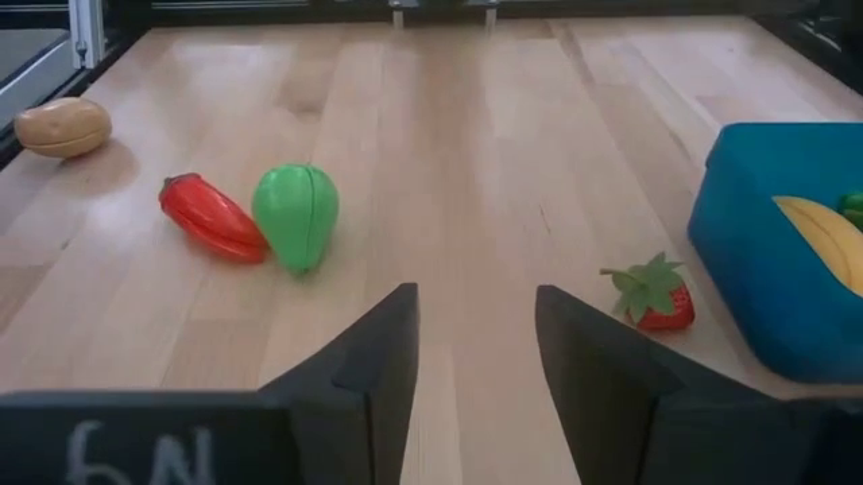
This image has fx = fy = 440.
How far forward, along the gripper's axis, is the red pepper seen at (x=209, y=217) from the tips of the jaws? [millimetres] 153 mm
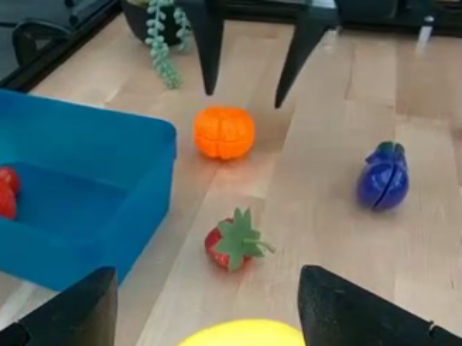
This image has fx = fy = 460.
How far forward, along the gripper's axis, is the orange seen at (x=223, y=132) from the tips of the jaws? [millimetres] 276 mm
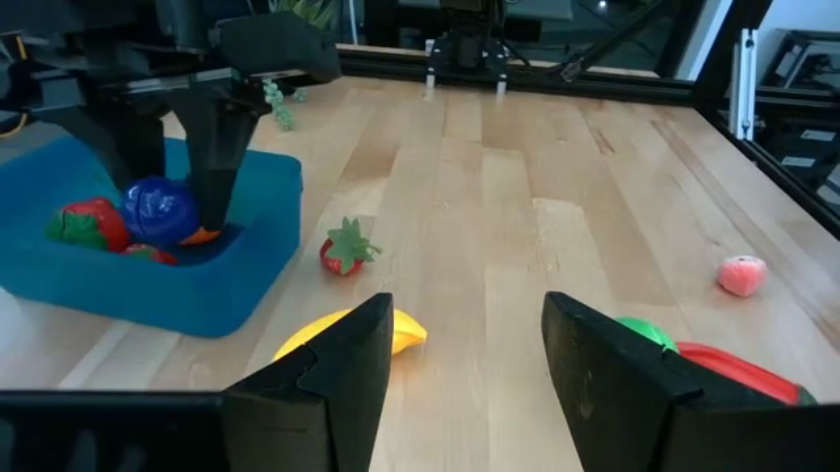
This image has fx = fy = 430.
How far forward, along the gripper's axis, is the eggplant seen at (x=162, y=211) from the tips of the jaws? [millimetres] 113 mm
